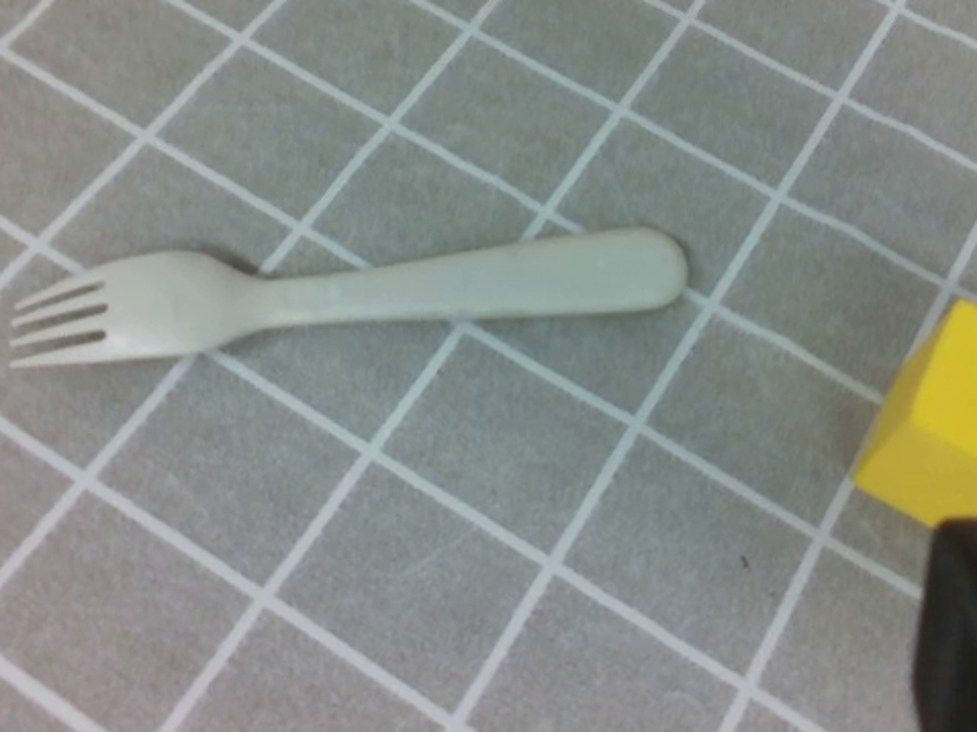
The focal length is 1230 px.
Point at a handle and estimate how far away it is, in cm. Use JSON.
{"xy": [630, 270], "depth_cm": 29.7}
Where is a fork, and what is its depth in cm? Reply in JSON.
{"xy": [166, 303], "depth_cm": 27.5}
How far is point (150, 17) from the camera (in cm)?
32.8
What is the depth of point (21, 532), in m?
0.261
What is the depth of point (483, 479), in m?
0.276
